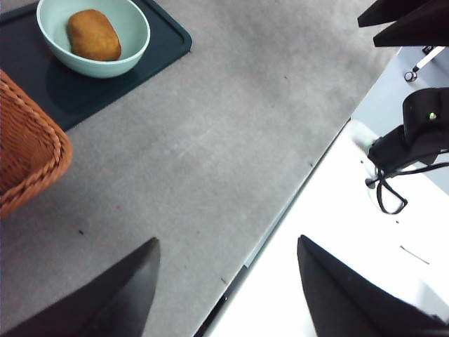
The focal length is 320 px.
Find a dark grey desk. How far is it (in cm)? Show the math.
Location: (197, 155)
Edge pixels: (109, 106), (271, 222)
Size in pixels = √((271 − 109)² + (222 − 106)²) = 199 px
True size ≈ 25.2 cm
Depth = focal length × true size / size in pixels = 320 × 25.2 / 199 = 40.5 cm
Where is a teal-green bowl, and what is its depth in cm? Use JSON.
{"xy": [134, 53], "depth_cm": 40.5}
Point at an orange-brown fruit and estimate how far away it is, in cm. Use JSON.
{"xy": [95, 34], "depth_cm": 37.3}
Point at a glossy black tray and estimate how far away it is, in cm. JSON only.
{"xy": [162, 42], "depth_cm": 47.0}
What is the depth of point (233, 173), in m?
0.424
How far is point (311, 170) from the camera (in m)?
0.478
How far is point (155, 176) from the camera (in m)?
0.380
